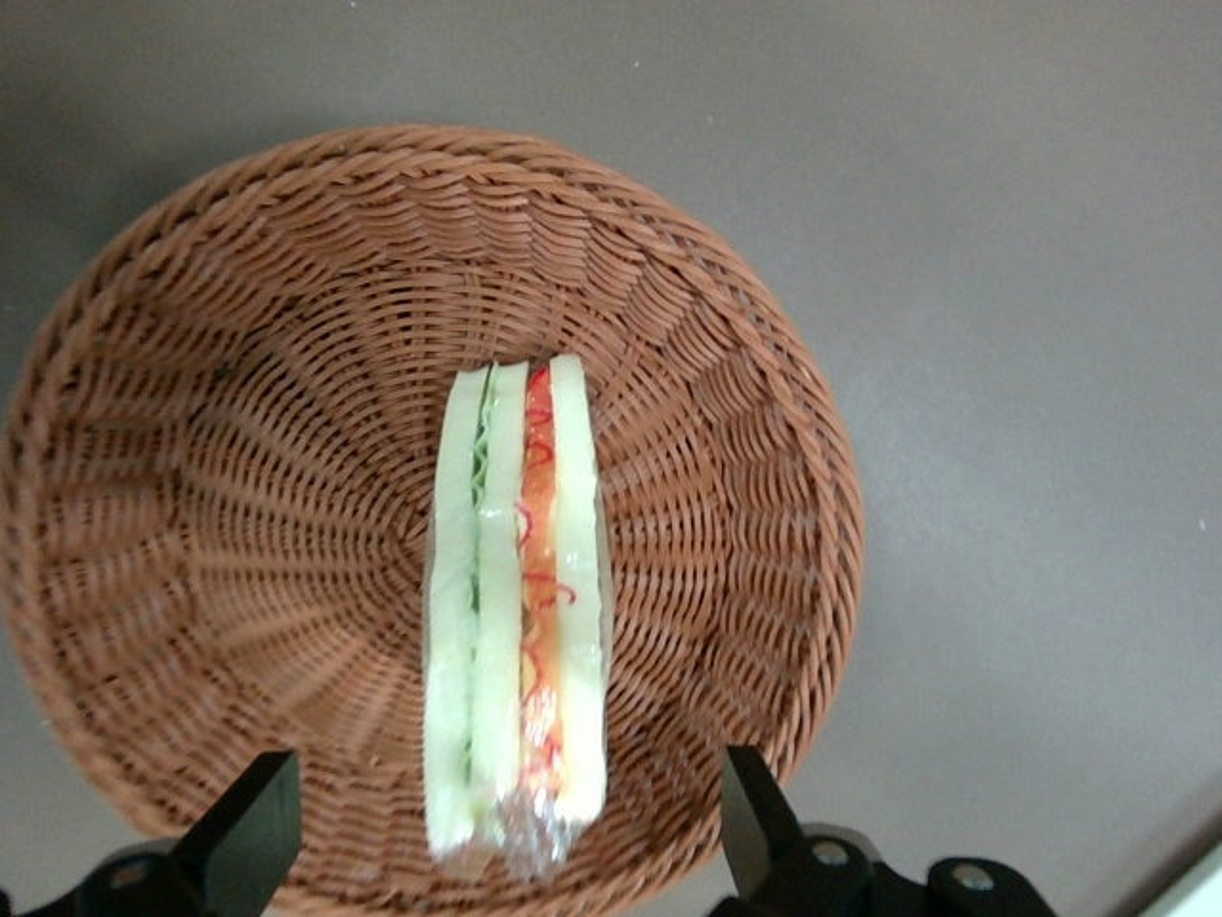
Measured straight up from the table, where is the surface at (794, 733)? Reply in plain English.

Its height is 59 millimeters.

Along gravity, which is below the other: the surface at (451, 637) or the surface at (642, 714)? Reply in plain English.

The surface at (642, 714) is lower.

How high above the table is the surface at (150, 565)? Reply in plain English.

It's 21 millimeters up.

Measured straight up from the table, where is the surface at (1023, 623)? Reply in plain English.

It's 0 millimeters up.

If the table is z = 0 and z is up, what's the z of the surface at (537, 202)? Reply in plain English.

Its height is 51 millimeters.

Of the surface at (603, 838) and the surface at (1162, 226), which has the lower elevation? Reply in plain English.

The surface at (1162, 226) is lower.

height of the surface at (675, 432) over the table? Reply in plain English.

It's 18 millimeters up.

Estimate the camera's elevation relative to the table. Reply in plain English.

The camera is at 296 millimeters.

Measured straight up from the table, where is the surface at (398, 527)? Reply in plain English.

It's 17 millimeters up.

